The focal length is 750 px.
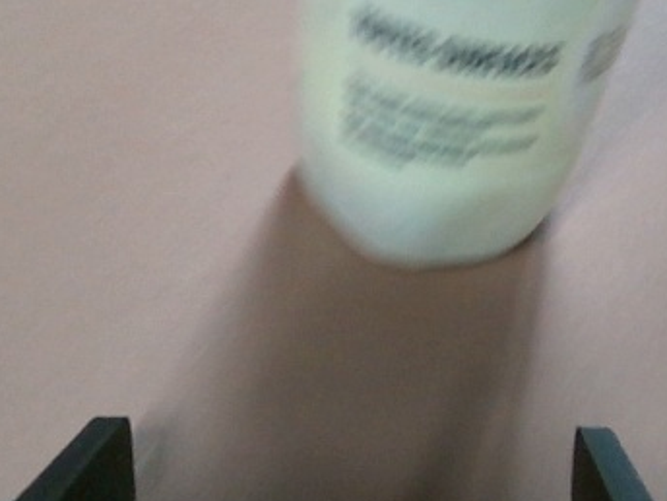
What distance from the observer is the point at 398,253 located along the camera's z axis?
0.607 ft

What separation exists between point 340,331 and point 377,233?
0.082ft

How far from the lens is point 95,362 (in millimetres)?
169

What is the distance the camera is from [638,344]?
17.9 cm

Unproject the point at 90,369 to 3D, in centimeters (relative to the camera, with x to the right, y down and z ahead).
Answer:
(-5.2, 2.5, 16.8)

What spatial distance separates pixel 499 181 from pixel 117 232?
0.094 m

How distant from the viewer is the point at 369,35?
0.139m

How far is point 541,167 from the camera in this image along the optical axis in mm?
164

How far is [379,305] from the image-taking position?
182mm

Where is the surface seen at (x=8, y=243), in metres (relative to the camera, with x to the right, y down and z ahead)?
(-0.077, -0.002, 0.187)

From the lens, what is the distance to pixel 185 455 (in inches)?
6.21

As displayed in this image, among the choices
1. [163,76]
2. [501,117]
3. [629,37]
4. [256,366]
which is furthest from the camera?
[629,37]

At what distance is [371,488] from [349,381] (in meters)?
0.024

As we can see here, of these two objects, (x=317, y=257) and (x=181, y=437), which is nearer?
(x=181, y=437)

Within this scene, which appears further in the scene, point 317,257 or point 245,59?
point 245,59

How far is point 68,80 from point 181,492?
0.420ft

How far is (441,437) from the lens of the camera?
16.2 centimetres

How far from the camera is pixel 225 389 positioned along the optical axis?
6.56 inches

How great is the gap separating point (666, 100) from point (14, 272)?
7.89 inches

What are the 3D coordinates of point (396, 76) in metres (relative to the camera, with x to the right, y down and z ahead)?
(0.012, -0.034, 0.143)

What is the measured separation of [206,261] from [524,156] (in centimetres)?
8.0

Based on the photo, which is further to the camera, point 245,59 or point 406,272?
point 245,59

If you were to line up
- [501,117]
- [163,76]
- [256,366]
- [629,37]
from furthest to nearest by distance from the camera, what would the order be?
[629,37] → [163,76] → [256,366] → [501,117]
